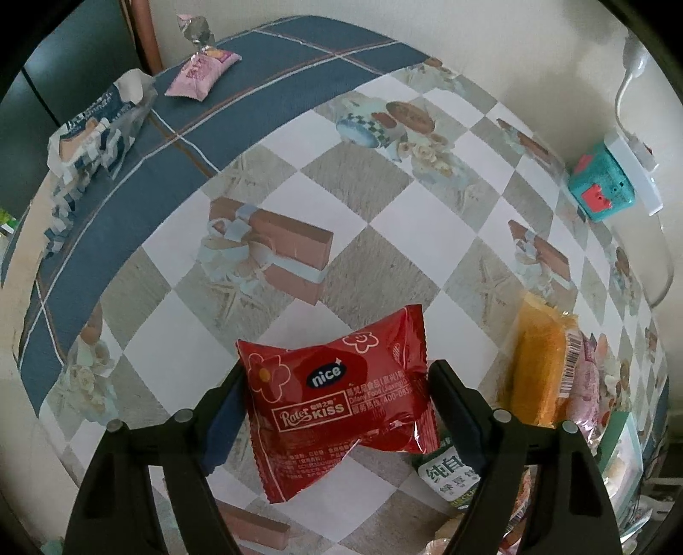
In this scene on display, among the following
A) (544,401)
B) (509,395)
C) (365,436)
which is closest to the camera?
(365,436)

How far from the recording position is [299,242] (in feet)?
0.546

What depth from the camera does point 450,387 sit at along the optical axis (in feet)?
0.271

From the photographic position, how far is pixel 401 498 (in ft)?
0.440

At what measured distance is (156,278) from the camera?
14.8cm

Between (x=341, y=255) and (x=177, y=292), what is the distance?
11.1cm

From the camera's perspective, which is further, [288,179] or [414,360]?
[288,179]

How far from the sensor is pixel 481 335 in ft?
0.547

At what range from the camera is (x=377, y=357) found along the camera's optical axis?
90mm

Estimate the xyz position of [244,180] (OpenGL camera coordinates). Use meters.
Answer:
(-0.071, 0.083, -0.173)

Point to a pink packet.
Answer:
(200,73)

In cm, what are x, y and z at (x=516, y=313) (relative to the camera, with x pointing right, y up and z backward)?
(14.0, -1.6, -17.4)

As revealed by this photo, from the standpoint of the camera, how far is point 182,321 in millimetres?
145

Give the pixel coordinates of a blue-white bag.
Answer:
(93, 129)

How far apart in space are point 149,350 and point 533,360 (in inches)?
10.22

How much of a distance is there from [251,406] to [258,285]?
83 millimetres

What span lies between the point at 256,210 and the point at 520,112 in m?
0.392

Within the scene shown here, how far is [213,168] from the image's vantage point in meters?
0.173

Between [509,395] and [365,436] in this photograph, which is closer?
[365,436]
